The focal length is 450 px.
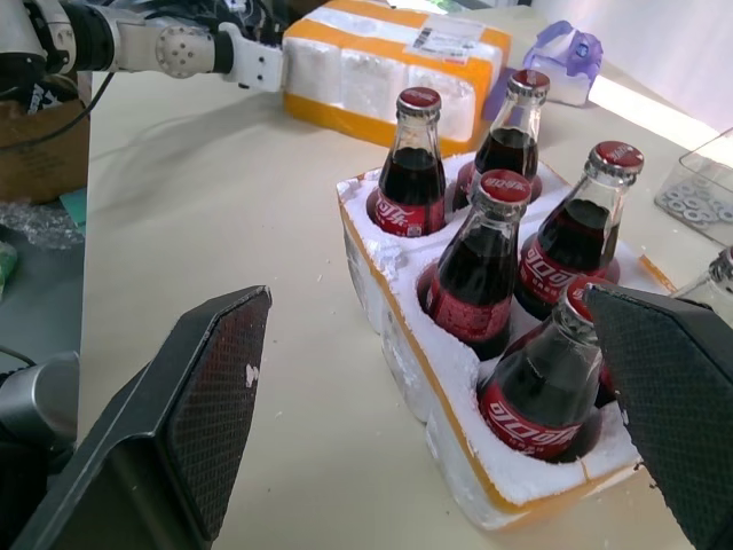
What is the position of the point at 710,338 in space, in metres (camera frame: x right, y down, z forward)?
(0.054, 0.010, 0.069)

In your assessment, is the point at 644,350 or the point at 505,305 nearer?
the point at 644,350

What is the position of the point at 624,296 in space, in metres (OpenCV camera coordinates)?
(0.052, 0.004, 0.089)

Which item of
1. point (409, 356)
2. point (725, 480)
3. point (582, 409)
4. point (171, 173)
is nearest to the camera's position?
point (725, 480)

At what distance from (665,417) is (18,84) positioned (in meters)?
0.480

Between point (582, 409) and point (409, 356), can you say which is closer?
point (582, 409)

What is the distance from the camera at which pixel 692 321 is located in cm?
7.3

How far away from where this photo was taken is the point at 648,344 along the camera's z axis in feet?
0.261

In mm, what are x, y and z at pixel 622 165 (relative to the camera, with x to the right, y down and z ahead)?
(134, -55, 229)

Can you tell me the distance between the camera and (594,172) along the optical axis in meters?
0.238

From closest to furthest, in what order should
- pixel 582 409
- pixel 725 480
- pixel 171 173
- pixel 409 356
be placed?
pixel 725 480, pixel 582 409, pixel 409 356, pixel 171 173

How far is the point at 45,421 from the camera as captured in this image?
0.432m

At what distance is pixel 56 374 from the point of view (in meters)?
0.464

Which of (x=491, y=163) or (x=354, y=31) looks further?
(x=354, y=31)

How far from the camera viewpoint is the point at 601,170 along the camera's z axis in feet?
0.768

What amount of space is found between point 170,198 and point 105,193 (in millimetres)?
76

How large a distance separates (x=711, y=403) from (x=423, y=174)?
248 mm

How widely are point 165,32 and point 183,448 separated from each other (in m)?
0.511

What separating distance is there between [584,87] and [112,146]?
0.622 metres

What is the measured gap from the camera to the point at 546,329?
191mm

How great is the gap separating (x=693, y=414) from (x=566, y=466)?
169 mm

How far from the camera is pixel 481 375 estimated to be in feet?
0.818

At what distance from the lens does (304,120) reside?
1.932 feet
